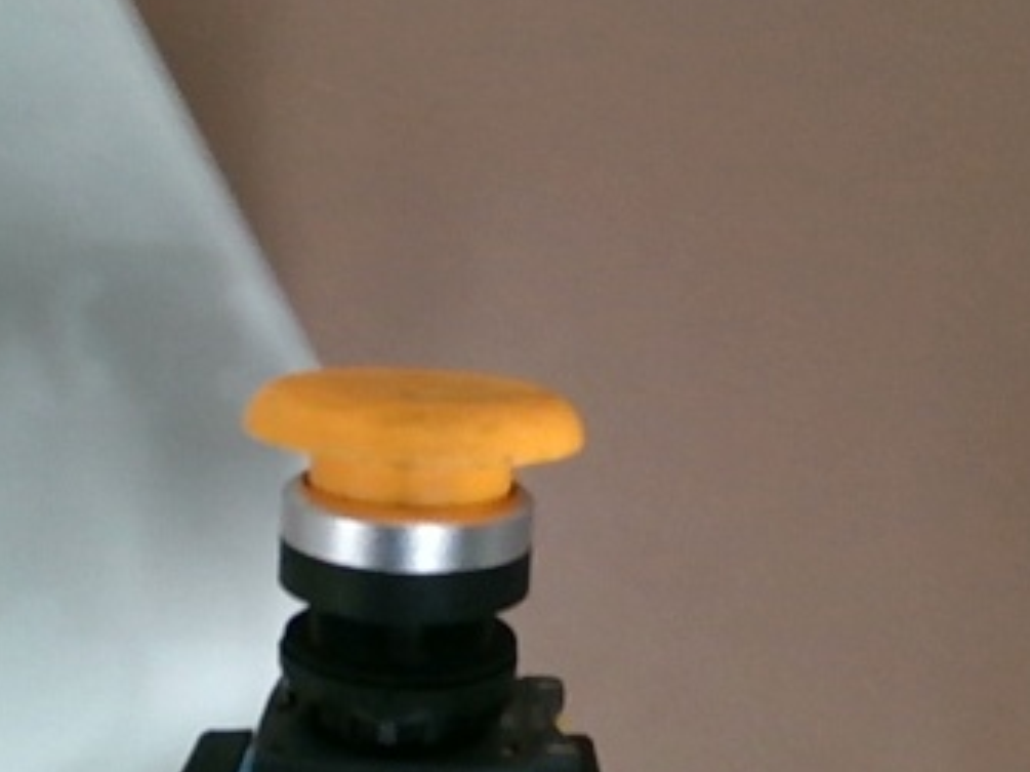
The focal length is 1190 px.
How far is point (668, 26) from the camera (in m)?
0.47
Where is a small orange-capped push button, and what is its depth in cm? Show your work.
Location: (395, 438)
Endpoints: (256, 438), (582, 438)
Size in pixels = 582 - 256 = 326 px
Physical size ≈ 4.0 cm
Distance = focal length × physical size / size in pixels = 1190 × 4.0 / 326 = 14.6 cm
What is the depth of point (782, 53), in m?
0.48
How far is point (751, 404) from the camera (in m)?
0.48
